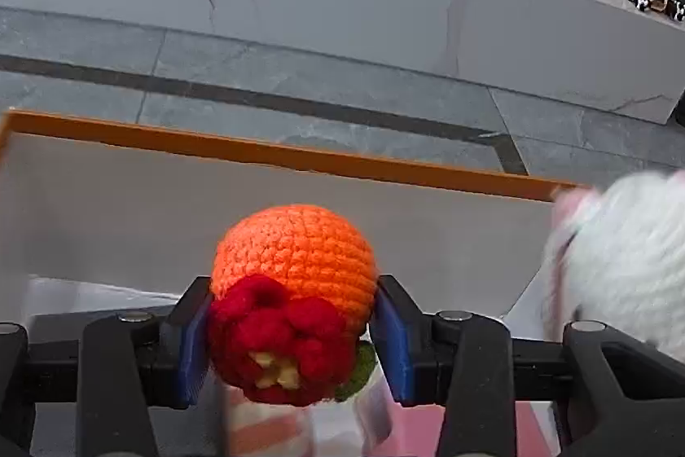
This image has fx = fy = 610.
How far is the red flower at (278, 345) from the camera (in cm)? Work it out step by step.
Real size: about 3.1 cm
Opposite edges: (209, 318), (350, 374)
Size in pixels = sqrt((350 - 209)^2 + (374 - 318)^2) = 152 px
Distance from the camera = focal length * real size / size in pixels = 610 * 3.1 / 152 = 12.4 cm
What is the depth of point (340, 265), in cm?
12.8
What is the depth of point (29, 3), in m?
1.28
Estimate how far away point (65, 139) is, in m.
0.25
